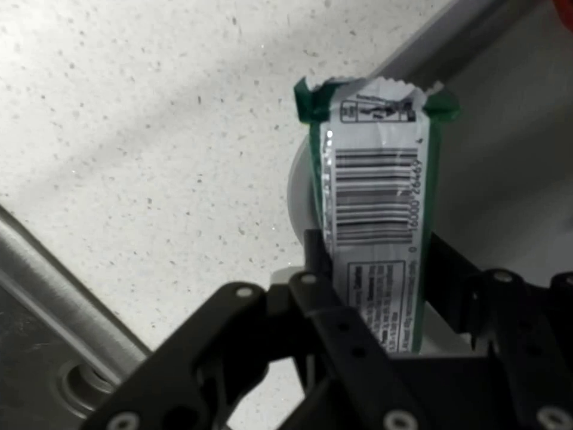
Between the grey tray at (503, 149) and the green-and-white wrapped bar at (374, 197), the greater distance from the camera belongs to the grey tray.
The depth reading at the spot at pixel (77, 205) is 24.2 cm.
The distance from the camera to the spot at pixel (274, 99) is 20.8 cm.
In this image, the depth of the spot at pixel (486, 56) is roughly 19.1 cm.
